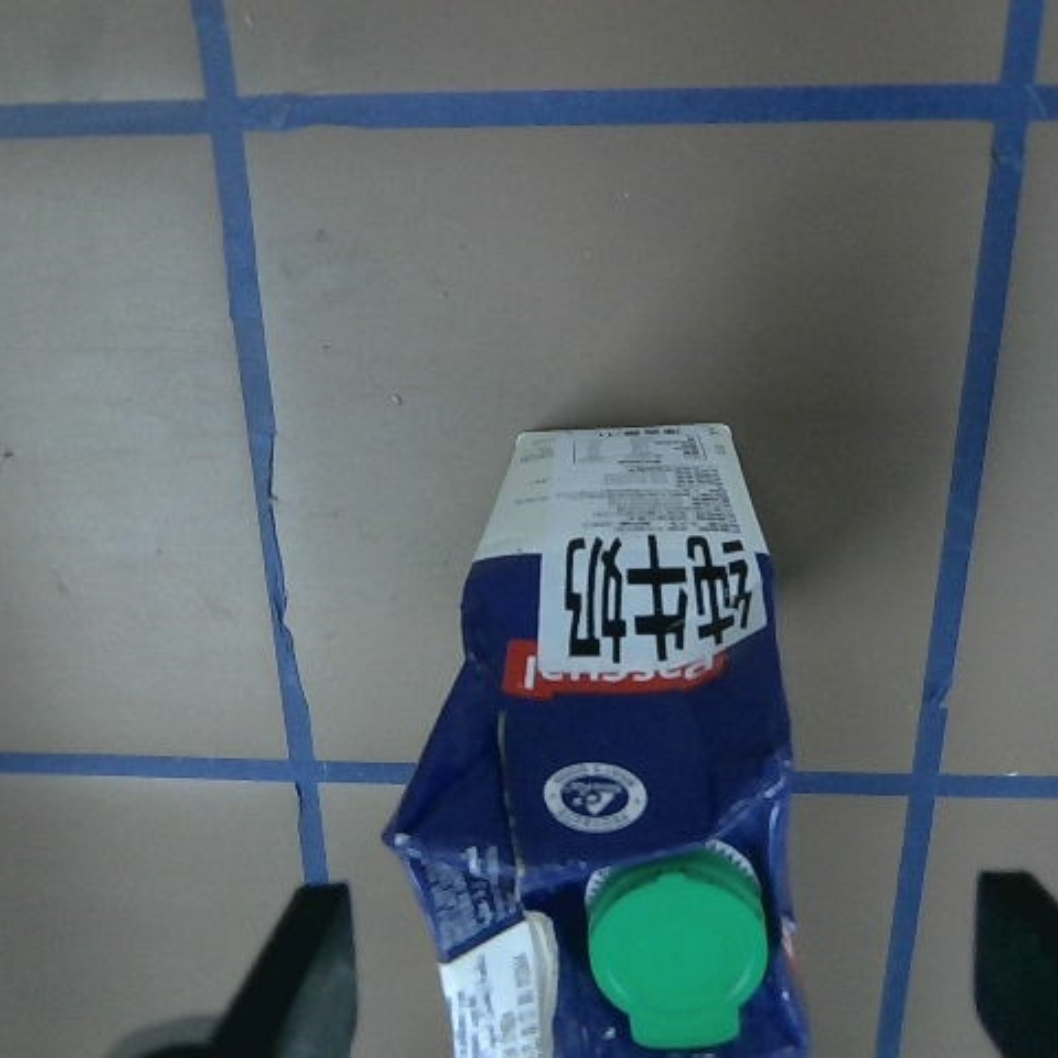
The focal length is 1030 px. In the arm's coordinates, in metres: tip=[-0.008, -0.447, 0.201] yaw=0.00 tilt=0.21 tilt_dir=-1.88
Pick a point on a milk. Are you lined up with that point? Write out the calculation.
Milk: pixel (633, 730)
Spot straight below the gripper: (657, 862)
Gap right in the picture ≈ -0.005 m
Gap up in the picture ≈ 0.009 m
Picture right, in the arm's axes = (cos(yaw), sin(yaw)) = (cos(0.00), sin(0.00)) = (1.000, 0.000)
Picture up, in the arm's axes = (-sin(yaw), cos(yaw)) = (0.000, 1.000)
Move = gap right * picture right + gap up * picture up = -0.005 * (1.000, 0.000) + 0.009 * (0.000, 1.000) = (-0.005, 0.009) m
Target = tip + move = (-0.008, -0.447) + (-0.005, 0.009) = (-0.013, -0.438) m
Length of the move = sqrt((-0.005)^2 + 0.009^2) = 0.010 m
Lined up (within 0.02 m)? 0.010 < 0.02, so yes
